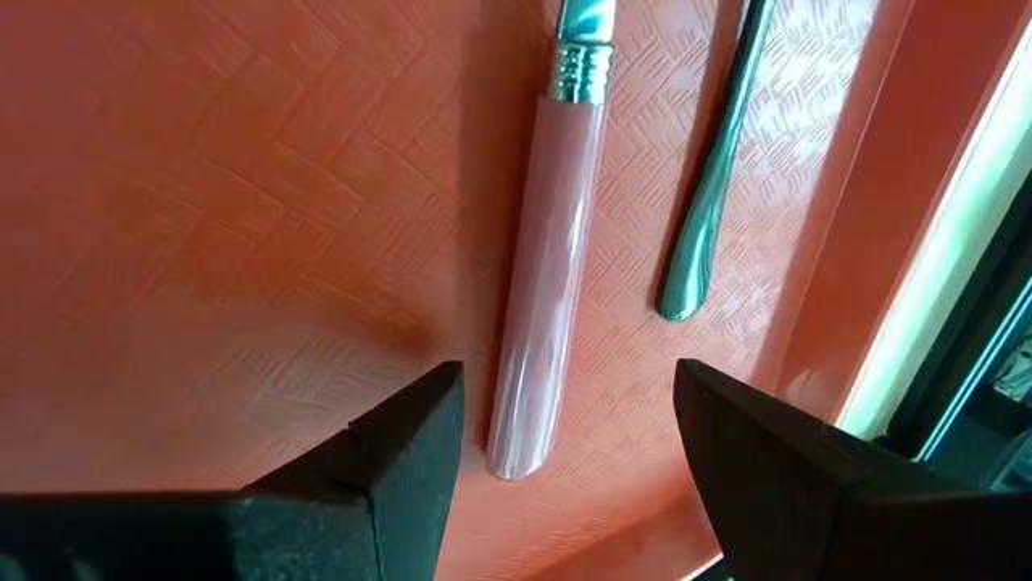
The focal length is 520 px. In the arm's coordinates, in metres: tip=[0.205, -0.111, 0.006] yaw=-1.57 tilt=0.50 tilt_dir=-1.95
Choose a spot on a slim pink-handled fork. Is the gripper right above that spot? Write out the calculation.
Slim pink-handled fork: at (571, 110)
Spot straight below the gripper: (552, 354)
Offset right in the picture: about 0.002 m
Offset up in the picture: about 0.053 m
Picture right, in the arm's axes = (cos(yaw), sin(yaw)) = (cos(-1.57), sin(-1.57)) = (0.001, -1.000)
Picture up, in the arm's axes = (-sin(yaw), cos(yaw)) = (1.000, 0.001)
Move = offset right * picture right + offset up * picture up = 0.002 * (0.001, -1.000) + 0.053 * (1.000, 0.001) = (0.053, -0.002) m
Target = tip + move = (0.205, -0.111) + (0.053, -0.002) = (0.258, -0.113) m
Length of the move = sqrt(0.053^2 + (-0.002)^2) = 0.053 m
Lined up (within 0.02 m)? 0.053 >= 0.02, so no
